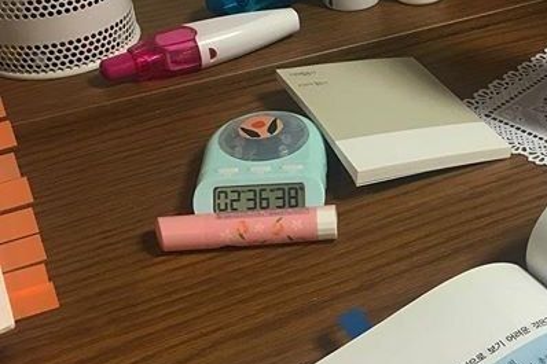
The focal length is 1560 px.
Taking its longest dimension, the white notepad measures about 0.132 meters.
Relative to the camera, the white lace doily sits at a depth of 0.864 meters.
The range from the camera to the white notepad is 0.854 meters.
